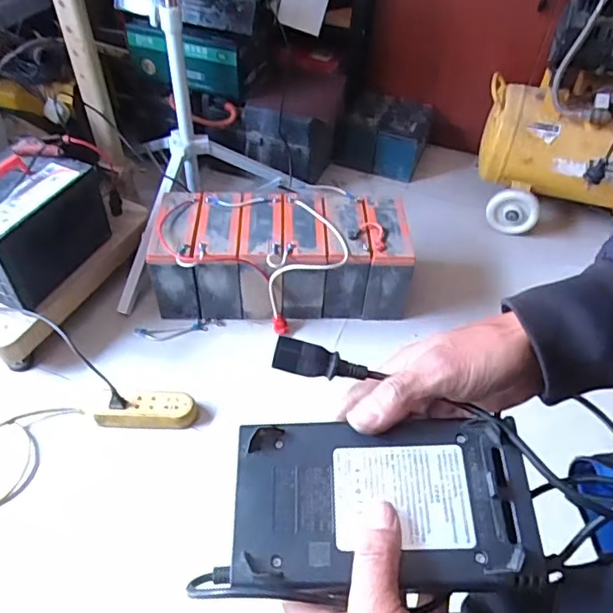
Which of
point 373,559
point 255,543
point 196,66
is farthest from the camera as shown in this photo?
point 196,66

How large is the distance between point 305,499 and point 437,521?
0.078 meters

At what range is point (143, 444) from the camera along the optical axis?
0.855m

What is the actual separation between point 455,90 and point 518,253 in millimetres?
513

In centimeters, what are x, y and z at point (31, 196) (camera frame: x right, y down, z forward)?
(-43.4, -17.3, 84.2)

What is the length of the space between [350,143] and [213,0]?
43.4cm

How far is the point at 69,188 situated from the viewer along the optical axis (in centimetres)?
88.6

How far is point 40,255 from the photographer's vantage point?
33.84 inches

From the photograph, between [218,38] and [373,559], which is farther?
[218,38]

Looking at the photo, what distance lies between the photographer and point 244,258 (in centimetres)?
90.2

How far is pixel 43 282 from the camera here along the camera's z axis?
0.867 metres

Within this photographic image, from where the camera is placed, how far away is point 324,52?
1.279 m

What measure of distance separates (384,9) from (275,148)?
454mm

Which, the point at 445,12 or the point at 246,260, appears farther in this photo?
the point at 445,12

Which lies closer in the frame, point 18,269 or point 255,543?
point 255,543

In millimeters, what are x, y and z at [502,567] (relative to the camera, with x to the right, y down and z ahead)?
(108, 144, 294)

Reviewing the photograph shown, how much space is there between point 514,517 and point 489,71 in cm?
130.2

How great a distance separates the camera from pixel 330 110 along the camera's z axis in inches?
52.18

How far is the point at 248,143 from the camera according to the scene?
48.38 inches

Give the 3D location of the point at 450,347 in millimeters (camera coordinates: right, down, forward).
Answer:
(90, 25, 333)

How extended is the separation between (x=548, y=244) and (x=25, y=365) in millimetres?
1091

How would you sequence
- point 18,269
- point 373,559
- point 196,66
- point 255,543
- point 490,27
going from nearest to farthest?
point 373,559 → point 255,543 → point 18,269 → point 196,66 → point 490,27

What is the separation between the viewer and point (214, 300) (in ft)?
3.199
